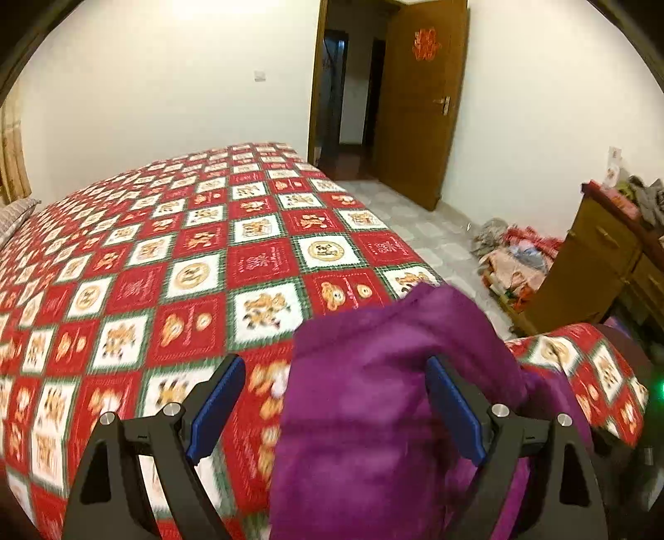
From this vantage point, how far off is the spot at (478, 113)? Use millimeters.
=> About 1360 mm
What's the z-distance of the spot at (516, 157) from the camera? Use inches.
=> About 47.9 in
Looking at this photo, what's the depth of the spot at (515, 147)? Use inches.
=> About 46.9 in
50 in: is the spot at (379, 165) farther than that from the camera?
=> Yes
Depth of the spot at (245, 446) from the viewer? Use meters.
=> About 0.170 m
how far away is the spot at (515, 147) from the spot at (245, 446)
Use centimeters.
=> About 195.2 cm
